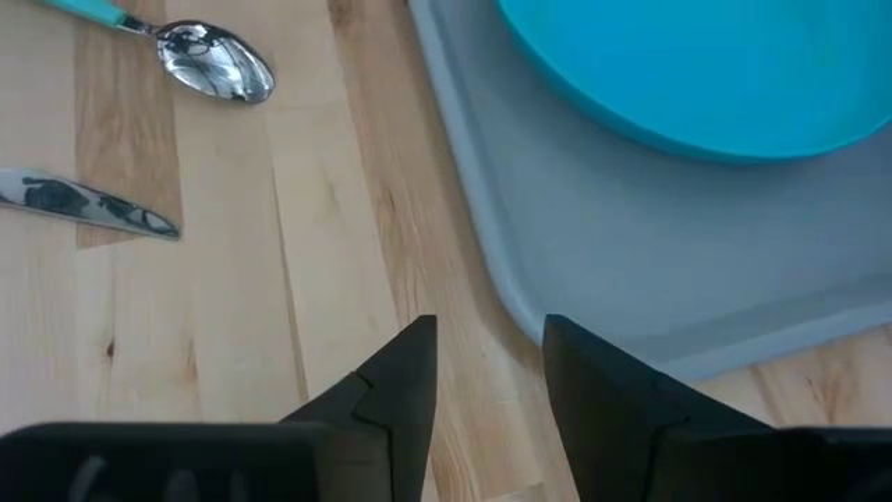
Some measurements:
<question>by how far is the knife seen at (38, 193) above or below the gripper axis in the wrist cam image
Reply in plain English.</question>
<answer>10 mm up in the wrist view.</answer>
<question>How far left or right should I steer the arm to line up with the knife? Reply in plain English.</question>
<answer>My estimate is 197 mm to the left.</answer>
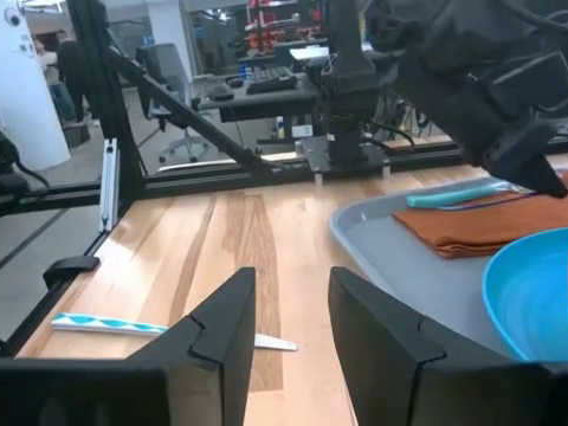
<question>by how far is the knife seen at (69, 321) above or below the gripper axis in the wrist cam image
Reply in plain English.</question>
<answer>160 mm down in the wrist view.</answer>
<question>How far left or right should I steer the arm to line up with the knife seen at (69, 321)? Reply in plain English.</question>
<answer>My estimate is 183 mm to the left.</answer>
